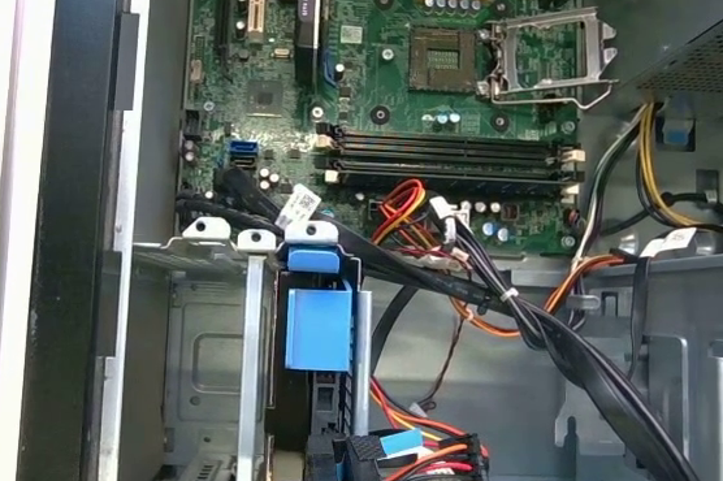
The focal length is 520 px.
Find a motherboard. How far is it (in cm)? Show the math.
Location: (343, 60)
Endpoints: (184, 96), (557, 100)
Apparent size = √((557 − 184)² + (100 − 96)²) = 373 px
True size ≈ 22.5 cm
Depth = focal length × true size / apparent size = 520 × 22.5 / 373 = 31.4 cm
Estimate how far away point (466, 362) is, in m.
0.325
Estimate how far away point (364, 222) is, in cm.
30.9
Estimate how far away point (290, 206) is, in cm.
24.0
